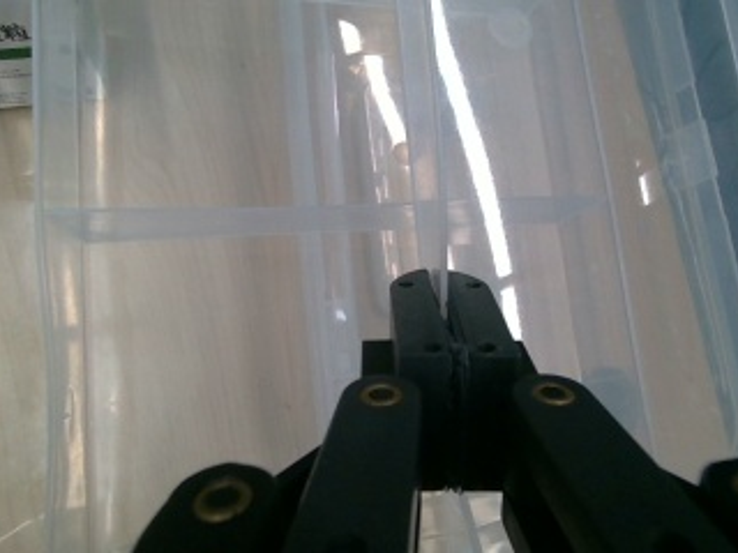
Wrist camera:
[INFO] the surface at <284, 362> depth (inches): 10.3
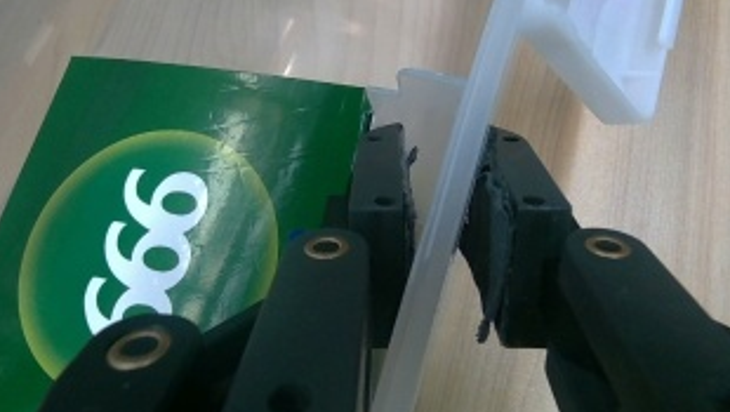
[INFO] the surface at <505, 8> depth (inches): 3.4
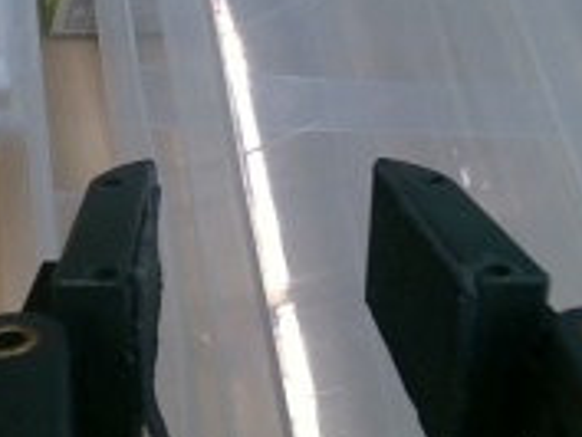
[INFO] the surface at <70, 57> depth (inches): 11.5
